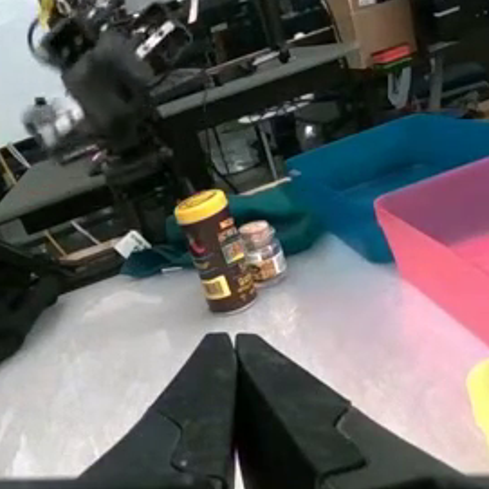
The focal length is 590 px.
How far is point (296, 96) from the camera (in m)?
1.086
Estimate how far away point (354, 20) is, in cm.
225.7
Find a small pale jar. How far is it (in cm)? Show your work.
Position in the image: (262, 251)
Endpoints: (252, 223), (274, 280)
Size in the image = √((274 - 252)² + (280 - 223)²) = 61 px
Physical size ≈ 6.1 cm
Depth = focal length × physical size / size in the image = 590 × 6.1 / 61 = 59.0 cm
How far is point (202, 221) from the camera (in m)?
0.526
